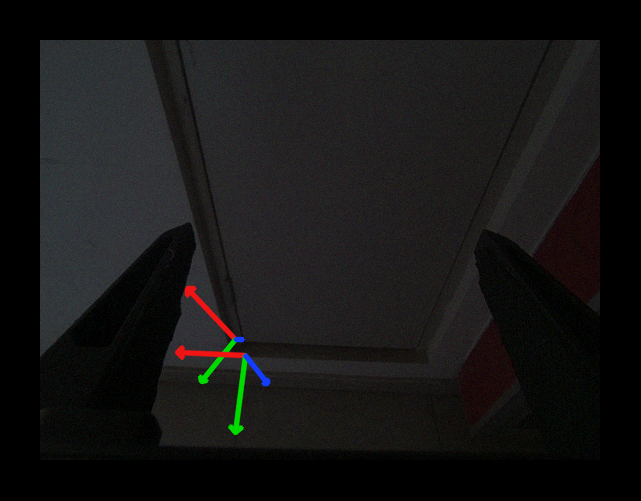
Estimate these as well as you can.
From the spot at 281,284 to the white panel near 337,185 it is 310 millimetres.
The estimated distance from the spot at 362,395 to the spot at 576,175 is 853 millimetres.
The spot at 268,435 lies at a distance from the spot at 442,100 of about 989 millimetres.
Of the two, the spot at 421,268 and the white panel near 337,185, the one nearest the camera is the white panel near 337,185.
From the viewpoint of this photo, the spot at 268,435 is 1100 millimetres away.
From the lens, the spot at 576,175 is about 627 millimetres away.
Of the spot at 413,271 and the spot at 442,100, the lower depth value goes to the spot at 442,100.
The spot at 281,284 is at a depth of 894 millimetres.
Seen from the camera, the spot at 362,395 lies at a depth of 1189 millimetres.
